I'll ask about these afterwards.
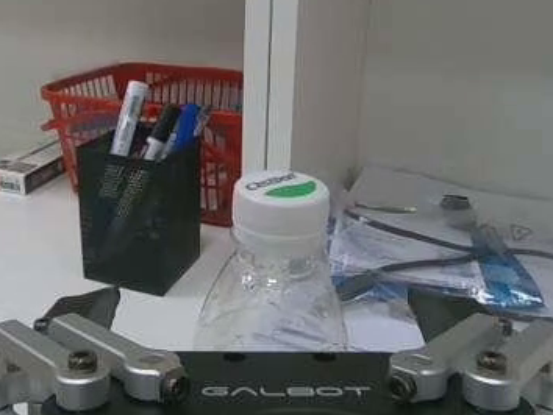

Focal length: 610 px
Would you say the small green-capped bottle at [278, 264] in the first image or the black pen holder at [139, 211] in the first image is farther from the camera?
black pen holder
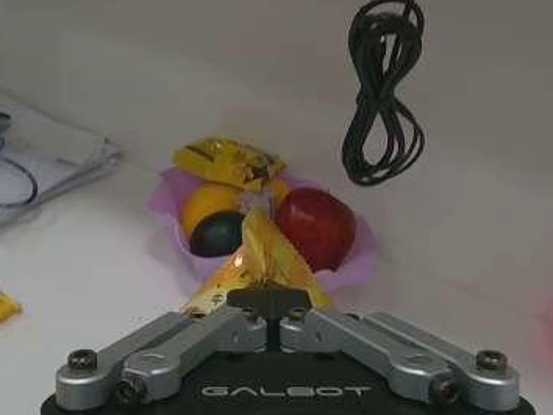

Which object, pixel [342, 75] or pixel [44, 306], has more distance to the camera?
pixel [342, 75]
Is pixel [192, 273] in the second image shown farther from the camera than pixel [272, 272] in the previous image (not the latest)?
Yes
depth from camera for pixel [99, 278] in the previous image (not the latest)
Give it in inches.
18.9
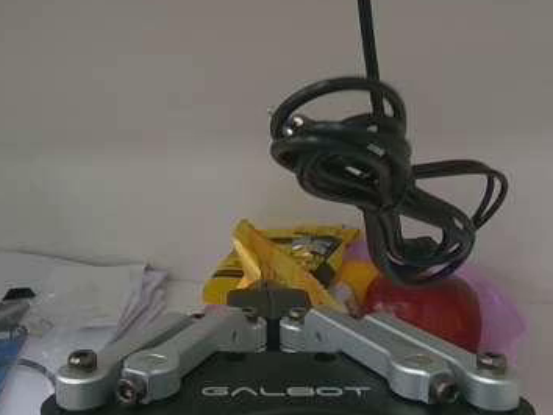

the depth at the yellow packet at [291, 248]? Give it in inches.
17.9
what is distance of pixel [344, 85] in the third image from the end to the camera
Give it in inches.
22.6
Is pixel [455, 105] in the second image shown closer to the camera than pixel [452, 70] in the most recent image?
No
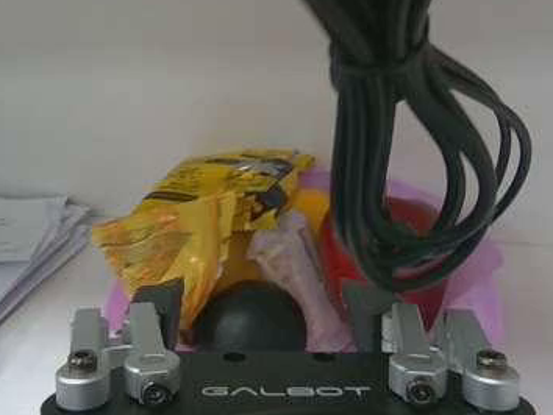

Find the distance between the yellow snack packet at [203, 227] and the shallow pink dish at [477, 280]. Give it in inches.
5.9
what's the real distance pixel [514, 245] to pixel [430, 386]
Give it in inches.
13.8
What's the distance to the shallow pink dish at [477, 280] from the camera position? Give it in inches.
13.4
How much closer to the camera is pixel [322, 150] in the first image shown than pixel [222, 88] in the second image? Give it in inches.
4.9
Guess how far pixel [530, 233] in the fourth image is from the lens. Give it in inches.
17.6
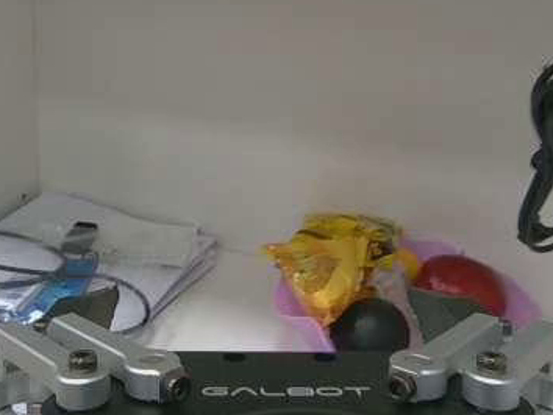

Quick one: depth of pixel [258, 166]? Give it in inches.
25.3
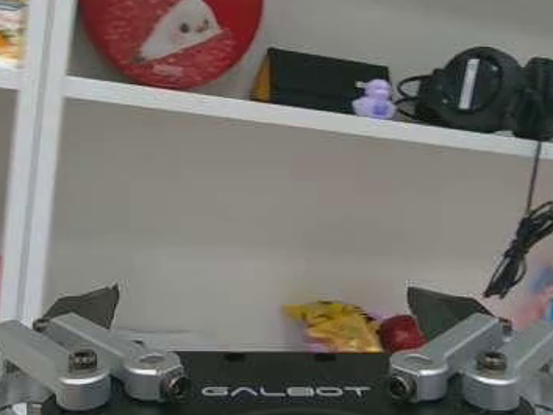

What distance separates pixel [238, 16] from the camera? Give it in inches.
28.1
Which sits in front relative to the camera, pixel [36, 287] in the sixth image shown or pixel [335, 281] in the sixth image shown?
pixel [36, 287] in the sixth image shown
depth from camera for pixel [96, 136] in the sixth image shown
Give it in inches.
30.1
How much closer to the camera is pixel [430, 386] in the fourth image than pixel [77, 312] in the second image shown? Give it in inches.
13.2
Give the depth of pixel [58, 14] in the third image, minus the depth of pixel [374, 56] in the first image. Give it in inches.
-5.7
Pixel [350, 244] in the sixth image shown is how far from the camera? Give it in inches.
36.2
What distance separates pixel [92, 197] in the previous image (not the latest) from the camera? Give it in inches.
28.0
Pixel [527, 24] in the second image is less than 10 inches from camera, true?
No
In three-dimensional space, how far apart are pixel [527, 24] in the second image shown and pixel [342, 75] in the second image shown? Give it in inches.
6.9
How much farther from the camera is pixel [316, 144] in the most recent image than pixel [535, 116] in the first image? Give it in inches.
10.1
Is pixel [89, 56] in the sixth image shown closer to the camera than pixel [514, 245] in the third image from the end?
No
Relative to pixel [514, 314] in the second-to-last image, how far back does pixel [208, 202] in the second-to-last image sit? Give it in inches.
5.5
